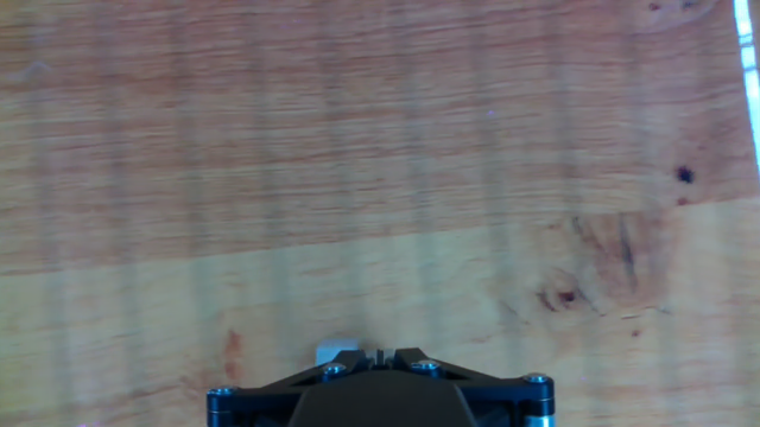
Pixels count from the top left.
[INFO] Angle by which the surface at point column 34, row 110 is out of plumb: 90 degrees
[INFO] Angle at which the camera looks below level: 88 degrees
